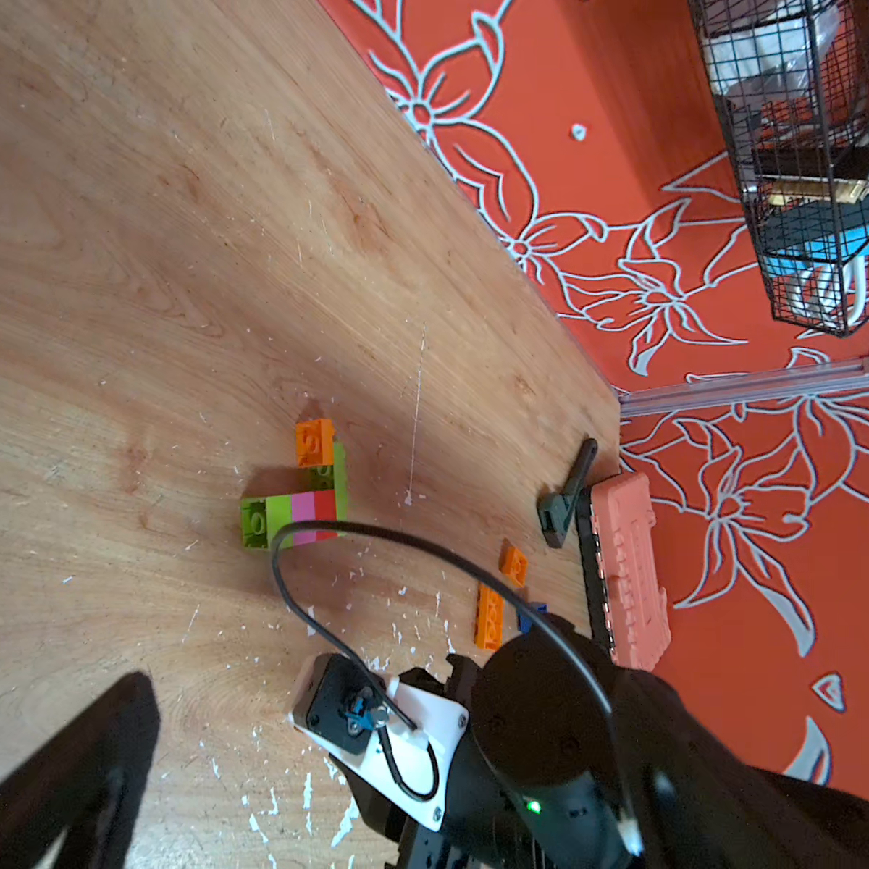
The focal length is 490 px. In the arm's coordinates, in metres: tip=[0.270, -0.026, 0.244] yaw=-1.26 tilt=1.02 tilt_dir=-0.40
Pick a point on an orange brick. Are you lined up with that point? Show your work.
Orange brick: pixel (313, 432)
Going straight down, the gripper lands at: (52, 603)
Offset right in the image ≈ 0.148 m
Offset up in the image ≈ 0.104 m
Image right, in the arm's axes = (cos(yaw), sin(yaw)) = (cos(-1.26), sin(-1.26)) = (0.306, -0.952)
Image up, in the arm's axes = (-sin(yaw), cos(yaw)) = (0.952, 0.306)
Move = offset right × image right + offset up × image up = 0.148 × (0.306, -0.952) + 0.104 × (0.952, 0.306) = (0.144, -0.109) m
New position = tip + move = (0.270, -0.026) + (0.144, -0.109) = (0.414, -0.135) m
Length of the move = √(0.144² + (-0.109)²) = 0.181 m
Lined up (within 0.02 m)? 0.181 ≥ 0.02, so no
